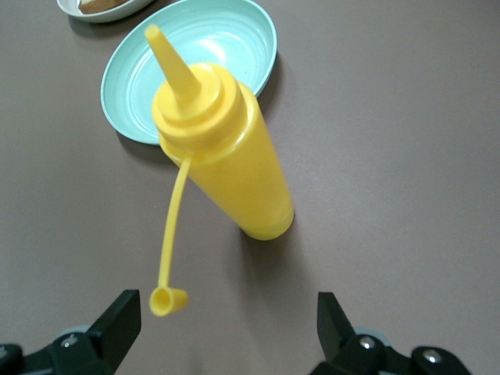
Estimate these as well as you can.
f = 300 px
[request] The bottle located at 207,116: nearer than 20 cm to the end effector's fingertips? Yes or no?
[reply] yes
